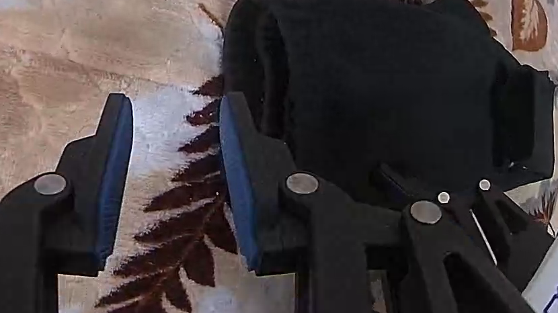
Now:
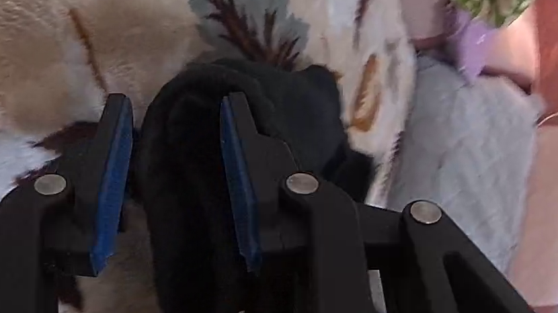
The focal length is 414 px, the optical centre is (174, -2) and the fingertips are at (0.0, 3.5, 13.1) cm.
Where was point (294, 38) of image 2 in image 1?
out of view
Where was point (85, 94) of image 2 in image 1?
[222, 55]
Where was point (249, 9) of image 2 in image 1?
out of view
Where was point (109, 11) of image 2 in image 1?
out of view
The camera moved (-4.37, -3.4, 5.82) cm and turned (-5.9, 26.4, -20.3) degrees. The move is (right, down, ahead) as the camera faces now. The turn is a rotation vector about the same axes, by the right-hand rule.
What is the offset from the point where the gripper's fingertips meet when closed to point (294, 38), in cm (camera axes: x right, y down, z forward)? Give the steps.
In image 1: out of view, so can't triangulate
Depth by eye ~ 29.1 cm
Right of the camera ~ 8.7 cm
Down from the camera ~ 2.9 cm
From the fingertips = (right, down, depth) - fingertips = (8.7, 2.9, 29.1) - (0.0, 3.5, 13.1) = (8.7, -0.6, 16.0) cm
Would closing now pinch that exact spot? no
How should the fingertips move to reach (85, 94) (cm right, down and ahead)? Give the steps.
In image 1: (222, 55)
Lens distortion: small
Corrected for the turn = (222, 55) rotated by (5.9, -26.4, 20.3) degrees = (13, -7)
Parallax in y = -7 - 94 = -101 px
Pixels from centre = -7 - (-2) = -5 px
Depth = (focal length * move down - pixels from centre * move ahead) / parallax = (414 * (-3.4) - (-5) * 5.82) / (-101) = (-1407.6 - (-29.1)) / (-101) = -1378.5 / (-101) = 13.6 cm
Right of the camera = (x - centre x) * depth / focal length = (85 - 174) * 13.6 / 414 = -2.9 cm
Down from the camera = (y - centre y) * depth / focal length = (94 - (-2)) * 13.6 / 414 = 3.2 cm
From the fingertips = (right, down, depth) - fingertips = (-2.9, 3.2, 13.6) - (0.0, 3.5, 13.1) = (-2.9, -0.3, 0.5) cm
Would closing now pinch that exact spot? maybe
